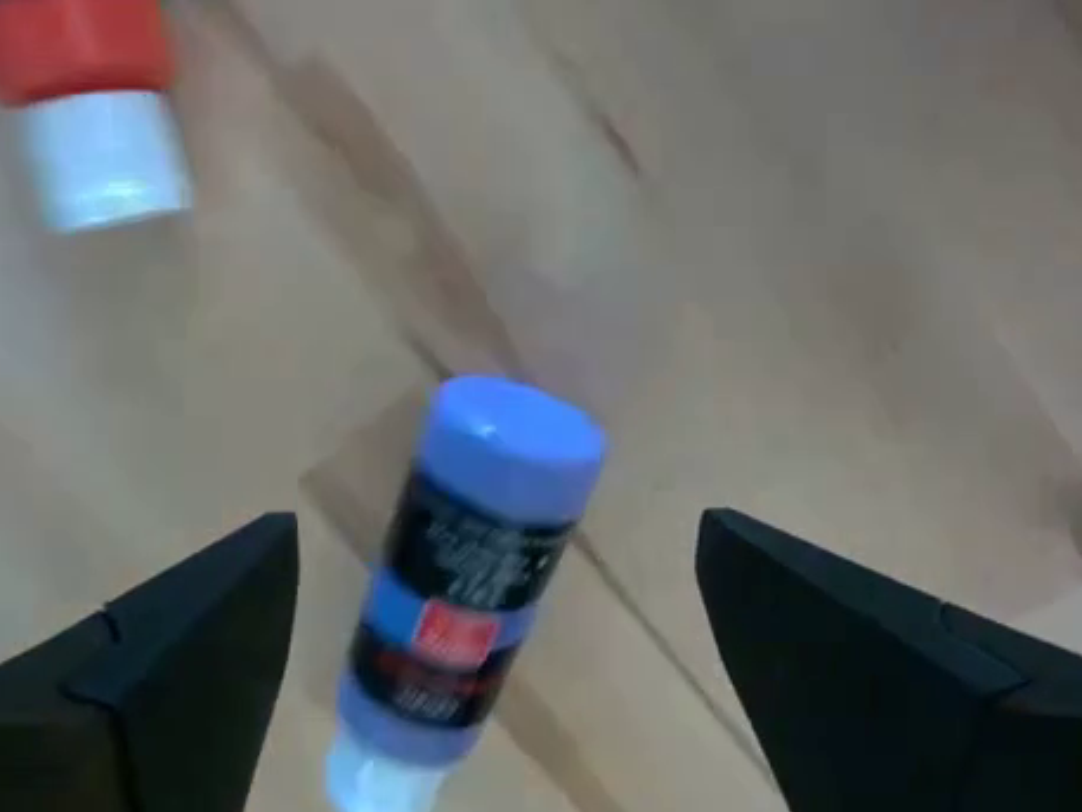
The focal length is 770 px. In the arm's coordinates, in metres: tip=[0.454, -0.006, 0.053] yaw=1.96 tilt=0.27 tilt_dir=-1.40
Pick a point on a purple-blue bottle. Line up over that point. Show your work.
Purple-blue bottle: at (473, 579)
Where the gripper would land: (544, 484)
Error right in the picture: about -0.011 m
Error up in the picture: about -0.019 m
Picture right, in the arm's axes = (cos(yaw), sin(yaw)) = (cos(1.96), sin(1.96)) = (-0.379, 0.925)
Picture up, in the arm's axes = (-sin(yaw), cos(yaw)) = (-0.925, -0.379)
Move = error right * picture right + error up * picture up = -0.011 * (-0.379, 0.925) + (-0.019) * (-0.925, -0.379) = (0.022, -0.003) m
New position = tip + move = (0.454, -0.006) + (0.022, -0.003) = (0.476, -0.009) m
Length of the move = sqrt(0.022^2 + (-0.003)^2) = 0.022 m
Lined up before moving (within 0.02 m)? 0.022 >= 0.02, so no
